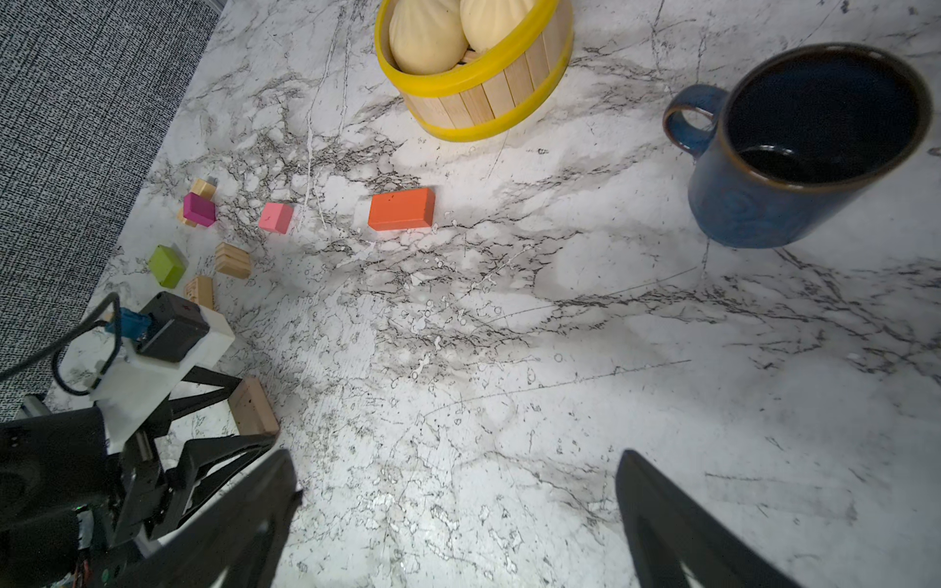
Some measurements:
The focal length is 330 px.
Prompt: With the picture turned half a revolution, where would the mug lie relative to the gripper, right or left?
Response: left

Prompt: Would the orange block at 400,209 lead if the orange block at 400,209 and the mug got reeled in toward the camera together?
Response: no

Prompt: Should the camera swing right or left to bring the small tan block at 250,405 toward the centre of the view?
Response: left

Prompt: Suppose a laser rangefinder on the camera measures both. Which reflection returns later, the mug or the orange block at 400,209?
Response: the orange block

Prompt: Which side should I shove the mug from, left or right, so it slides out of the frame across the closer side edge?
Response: left

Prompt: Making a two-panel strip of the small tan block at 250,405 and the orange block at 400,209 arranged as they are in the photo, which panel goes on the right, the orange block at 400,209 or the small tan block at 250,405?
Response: the orange block

